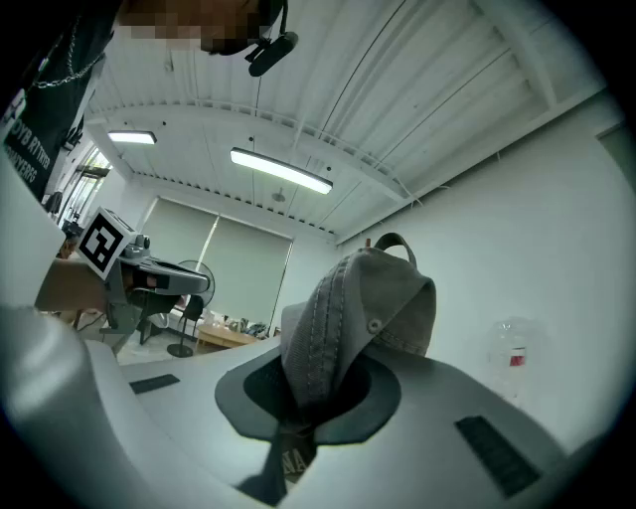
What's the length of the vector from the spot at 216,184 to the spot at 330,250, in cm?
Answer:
Straight line: 275.0 cm.
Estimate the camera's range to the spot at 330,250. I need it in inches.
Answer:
It's about 136.2 in away.
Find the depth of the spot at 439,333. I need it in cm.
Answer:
100.6 cm from the camera.
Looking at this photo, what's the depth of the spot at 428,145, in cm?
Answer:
It's about 109.7 cm away.
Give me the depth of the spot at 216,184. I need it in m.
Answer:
Roughly 2.369 m.
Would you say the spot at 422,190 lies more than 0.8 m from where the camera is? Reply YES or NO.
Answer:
YES
